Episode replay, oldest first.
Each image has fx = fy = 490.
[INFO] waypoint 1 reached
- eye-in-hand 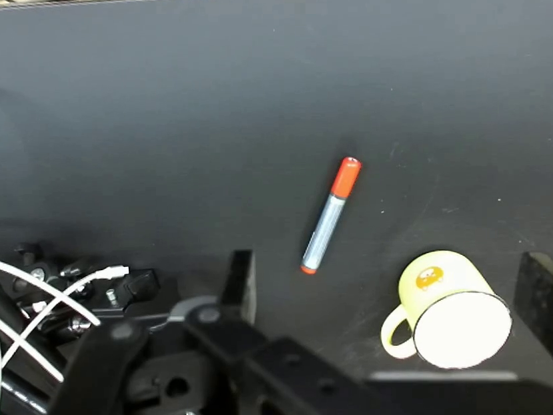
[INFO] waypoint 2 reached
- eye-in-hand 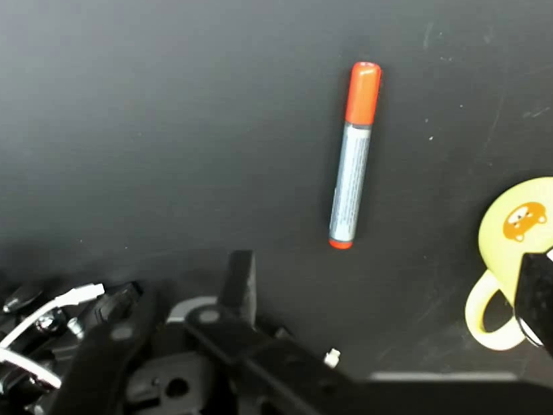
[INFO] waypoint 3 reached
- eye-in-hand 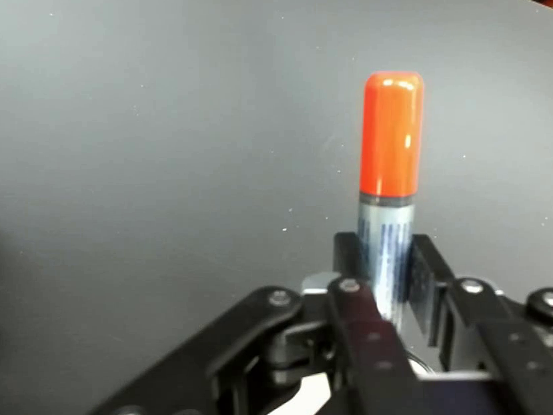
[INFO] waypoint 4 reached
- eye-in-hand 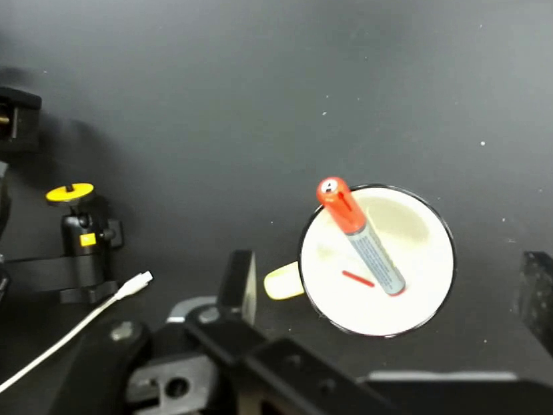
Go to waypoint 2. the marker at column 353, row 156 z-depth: 32.2 centimeters.
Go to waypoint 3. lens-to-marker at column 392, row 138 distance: 14.8 centimeters.
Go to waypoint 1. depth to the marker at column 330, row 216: 48.0 centimeters.
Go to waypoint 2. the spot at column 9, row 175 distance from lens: 35.4 centimeters.
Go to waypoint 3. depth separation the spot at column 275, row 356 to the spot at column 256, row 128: 20.5 centimeters.
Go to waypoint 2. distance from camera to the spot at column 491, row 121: 32.7 centimeters.
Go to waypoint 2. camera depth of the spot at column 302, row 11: 30.1 centimeters.
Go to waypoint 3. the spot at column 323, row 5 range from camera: 33.6 centimeters.
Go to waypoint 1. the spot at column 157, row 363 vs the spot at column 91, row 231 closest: The spot at column 157, row 363.
